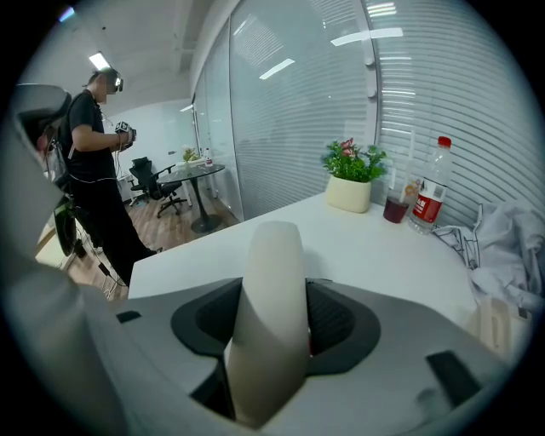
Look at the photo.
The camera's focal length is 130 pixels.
[request] Find the distance between the surface at (243, 263) and the camera. Round it.
[reply] ~18 centimeters
[request] Of the surface at (283, 314) and the surface at (370, 114), which lies nearer to the camera?
[reply] the surface at (283, 314)
[request] In three-dimensional space, how far apart are the handset at (271, 298) and the surface at (320, 192)? Round it.
[reply] ~52 centimeters
